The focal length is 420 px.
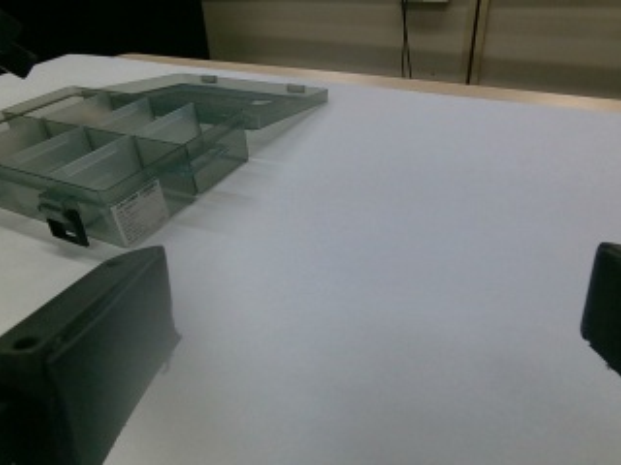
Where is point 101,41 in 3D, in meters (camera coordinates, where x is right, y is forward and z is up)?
(-0.539, 1.122, 0.496)

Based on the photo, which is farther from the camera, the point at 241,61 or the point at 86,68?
the point at 241,61

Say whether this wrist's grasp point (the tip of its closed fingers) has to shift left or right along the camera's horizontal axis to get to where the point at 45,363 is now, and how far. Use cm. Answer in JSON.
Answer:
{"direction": "left", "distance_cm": 5.0}

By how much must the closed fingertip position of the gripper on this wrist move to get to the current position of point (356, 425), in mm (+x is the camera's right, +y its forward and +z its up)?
(1, 46, -66)

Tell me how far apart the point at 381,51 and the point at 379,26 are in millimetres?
85

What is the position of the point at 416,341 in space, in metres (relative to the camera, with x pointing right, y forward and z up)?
(0.047, 0.185, -0.049)

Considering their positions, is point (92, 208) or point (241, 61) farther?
point (241, 61)

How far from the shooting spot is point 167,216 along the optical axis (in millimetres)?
275

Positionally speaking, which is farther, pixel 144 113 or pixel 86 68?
pixel 86 68

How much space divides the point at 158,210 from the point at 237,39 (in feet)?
5.464

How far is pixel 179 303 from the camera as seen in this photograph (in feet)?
0.717

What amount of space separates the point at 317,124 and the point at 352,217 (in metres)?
0.151

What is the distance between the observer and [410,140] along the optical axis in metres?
0.344

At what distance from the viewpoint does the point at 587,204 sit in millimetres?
254

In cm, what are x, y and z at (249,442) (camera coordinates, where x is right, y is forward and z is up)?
(-2.2, 15.8, -7.8)

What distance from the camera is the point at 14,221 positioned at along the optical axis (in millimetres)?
291

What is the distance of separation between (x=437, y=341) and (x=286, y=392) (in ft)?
0.226

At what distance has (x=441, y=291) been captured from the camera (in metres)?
0.207

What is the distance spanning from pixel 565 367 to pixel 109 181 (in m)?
0.276

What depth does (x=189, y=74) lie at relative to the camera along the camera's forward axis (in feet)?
1.709

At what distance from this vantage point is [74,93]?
0.395m

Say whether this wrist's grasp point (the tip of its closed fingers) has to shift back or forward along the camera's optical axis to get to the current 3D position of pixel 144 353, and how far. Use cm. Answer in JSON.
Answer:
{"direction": "back", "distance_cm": 3.1}

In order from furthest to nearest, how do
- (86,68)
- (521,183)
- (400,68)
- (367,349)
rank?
(400,68) > (86,68) > (521,183) > (367,349)

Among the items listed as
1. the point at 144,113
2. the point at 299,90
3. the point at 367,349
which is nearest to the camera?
the point at 367,349

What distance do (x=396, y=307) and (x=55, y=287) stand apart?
18.3 centimetres

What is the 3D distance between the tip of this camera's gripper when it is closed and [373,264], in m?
0.118

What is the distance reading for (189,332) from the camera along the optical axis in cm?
20.2
